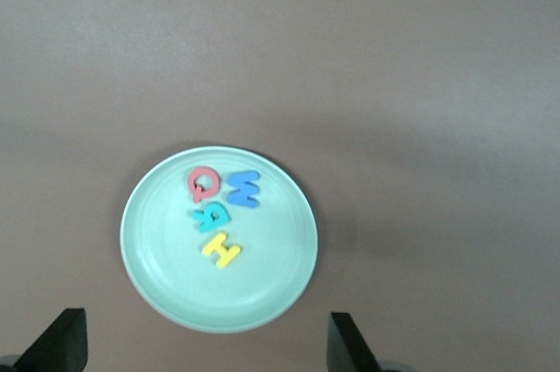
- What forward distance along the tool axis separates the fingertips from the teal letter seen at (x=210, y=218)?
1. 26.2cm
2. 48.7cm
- 1
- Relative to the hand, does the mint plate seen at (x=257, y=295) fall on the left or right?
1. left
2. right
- 2
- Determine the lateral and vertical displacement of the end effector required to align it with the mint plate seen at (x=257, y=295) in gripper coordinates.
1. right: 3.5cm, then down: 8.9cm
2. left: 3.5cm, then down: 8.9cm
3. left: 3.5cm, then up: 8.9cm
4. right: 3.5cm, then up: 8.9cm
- 1
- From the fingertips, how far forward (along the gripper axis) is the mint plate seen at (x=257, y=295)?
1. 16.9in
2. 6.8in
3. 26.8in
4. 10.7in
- 4
